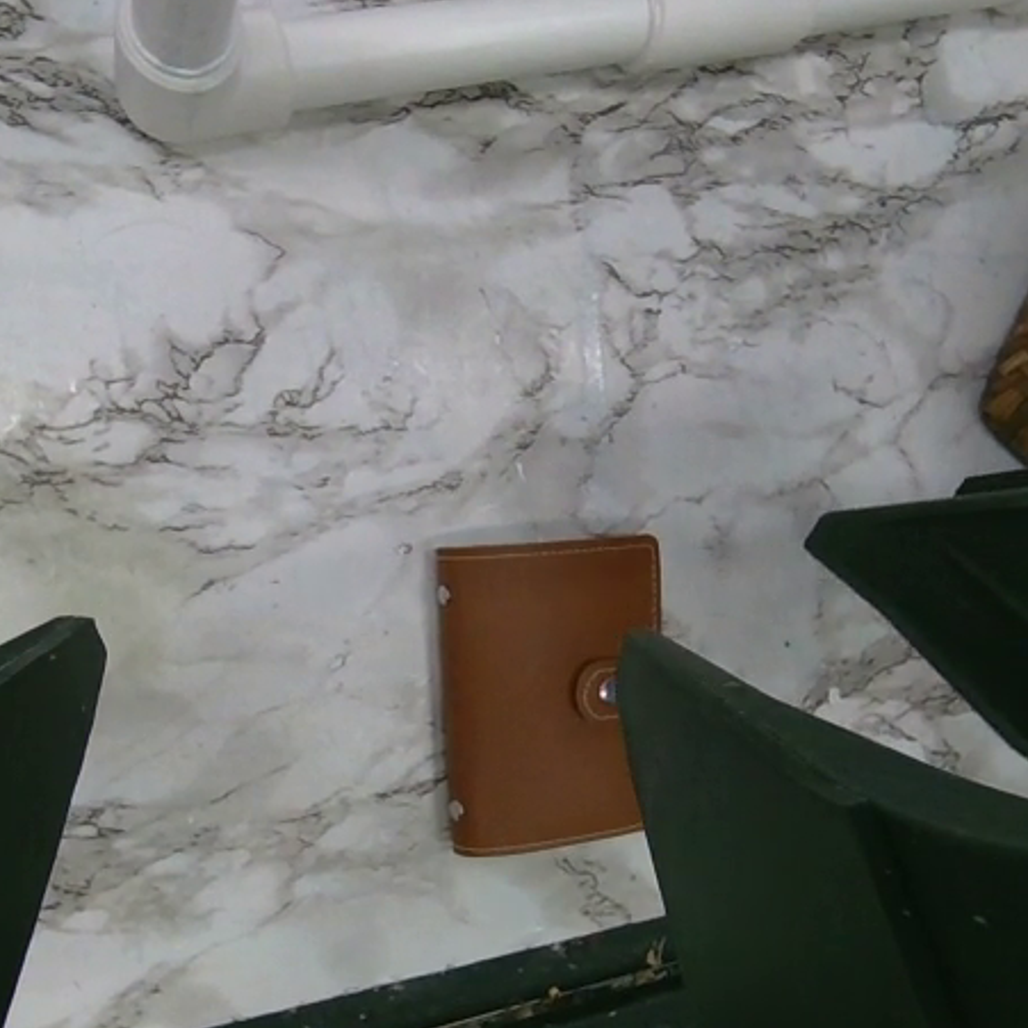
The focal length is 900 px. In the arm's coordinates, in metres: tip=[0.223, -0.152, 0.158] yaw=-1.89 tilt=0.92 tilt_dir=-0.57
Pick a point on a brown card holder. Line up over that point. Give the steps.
Brown card holder: at (534, 625)
Going straight down, the gripper lands at: (230, 601)
Offset right in the picture ≈ 0.098 m
Offset up in the picture ≈ -0.009 m
Picture right, in the arm's axes = (cos(yaw), sin(yaw)) = (cos(-1.89), sin(-1.89)) = (-0.314, -0.949)
Picture up, in the arm's axes = (-sin(yaw), cos(yaw)) = (0.949, -0.314)
Move = offset right * picture right + offset up * picture up = 0.098 * (-0.314, -0.949) + (-0.009) * (0.949, -0.314) = (-0.039, -0.090) m
Goal = tip + move = (0.223, -0.152) + (-0.039, -0.090) = (0.184, -0.242) m
Length of the move = sqrt((-0.039)^2 + (-0.090)^2) = 0.098 m
Lined up already (within 0.02 m)? 0.098 >= 0.02, so no
